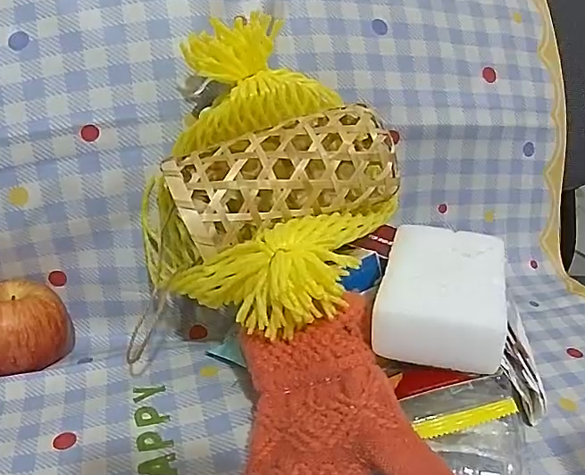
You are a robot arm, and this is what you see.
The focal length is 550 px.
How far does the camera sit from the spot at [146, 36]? It's roughly 36.6 cm from the lens.
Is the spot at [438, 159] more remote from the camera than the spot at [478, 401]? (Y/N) Y
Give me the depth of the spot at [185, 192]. 31.3 cm or so.
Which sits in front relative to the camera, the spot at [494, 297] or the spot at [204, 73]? Going with the spot at [494, 297].
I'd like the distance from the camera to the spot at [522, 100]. Somewhere near 50.1 cm.
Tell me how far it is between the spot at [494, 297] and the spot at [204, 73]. About 21.9 cm apart.
